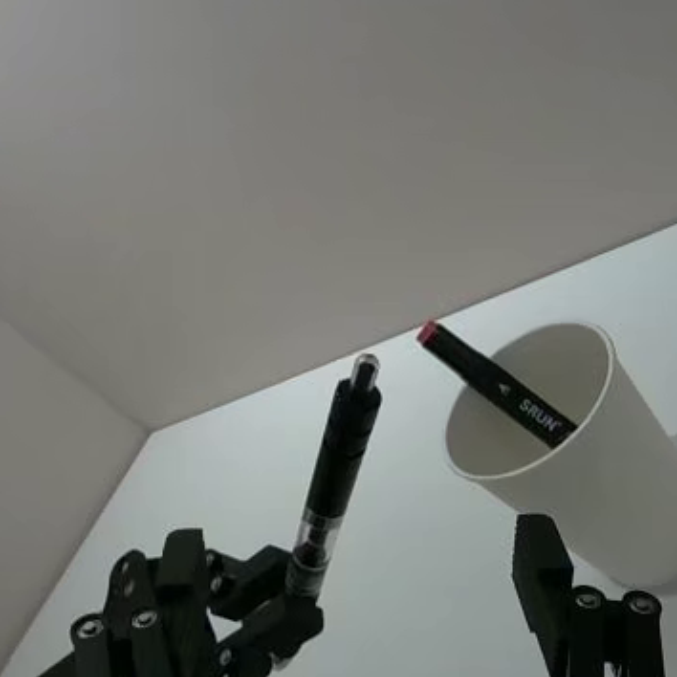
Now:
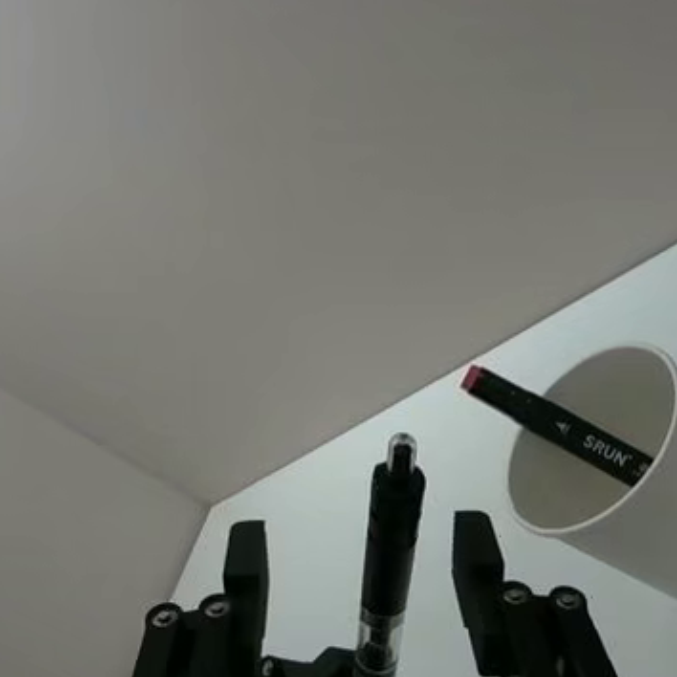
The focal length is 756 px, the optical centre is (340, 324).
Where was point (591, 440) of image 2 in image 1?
[527, 404]
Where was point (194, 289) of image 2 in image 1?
[164, 216]
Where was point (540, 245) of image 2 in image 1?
[505, 220]
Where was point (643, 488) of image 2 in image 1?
[564, 450]
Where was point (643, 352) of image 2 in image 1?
[586, 330]
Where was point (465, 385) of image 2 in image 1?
[420, 338]
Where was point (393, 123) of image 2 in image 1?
[383, 81]
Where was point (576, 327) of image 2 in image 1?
[527, 303]
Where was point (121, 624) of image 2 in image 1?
[50, 533]
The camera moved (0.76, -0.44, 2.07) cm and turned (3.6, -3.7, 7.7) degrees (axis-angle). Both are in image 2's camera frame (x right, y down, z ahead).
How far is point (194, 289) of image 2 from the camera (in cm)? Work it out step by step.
Match in image 1: (164, 216)
Lens distortion: small
Corrected for the turn = (164, 216) rotated by (-3.6, 3.7, -7.7) degrees = (206, 286)
Shift in x = 206 - 194 = 12 px
Pixels from centre = 206 - 340 = -134 px
Depth = (focal length * move right - pixels from centre * move ahead) / shift = (756 * 0.76 - (-134) * 2.07) / 12 = (574.56 - (-277.38)) / 12 = 851.94 / 12 = 71.0 cm
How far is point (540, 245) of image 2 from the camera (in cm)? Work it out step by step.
Match in image 1: (505, 220)
Lens distortion: small
Corrected for the turn = (505, 220) rotated by (-3.6, 3.7, -7.7) degrees = (543, 242)
Shift in x = 543 - 540 = 3 px, too small to triangulate
Estimated depth: about 56.3 cm
